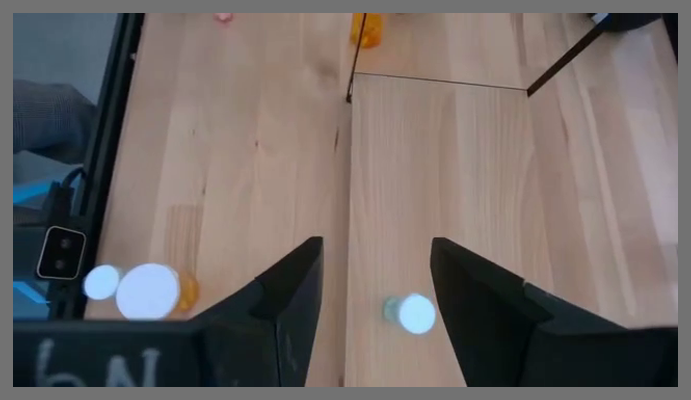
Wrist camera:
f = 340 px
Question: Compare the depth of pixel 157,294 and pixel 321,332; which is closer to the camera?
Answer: Pixel 157,294.

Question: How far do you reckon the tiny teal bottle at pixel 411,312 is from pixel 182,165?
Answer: 27.7 centimetres.

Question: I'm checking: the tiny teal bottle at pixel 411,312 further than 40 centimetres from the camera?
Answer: No.

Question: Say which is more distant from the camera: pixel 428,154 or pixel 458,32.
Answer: Pixel 458,32.

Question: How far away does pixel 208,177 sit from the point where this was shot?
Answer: 36.0 centimetres.

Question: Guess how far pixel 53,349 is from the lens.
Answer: 3.5 centimetres.

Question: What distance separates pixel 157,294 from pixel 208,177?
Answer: 13.7 centimetres.

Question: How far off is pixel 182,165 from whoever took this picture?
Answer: 36.1 centimetres.

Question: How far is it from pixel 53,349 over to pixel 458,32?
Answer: 51.1 centimetres.

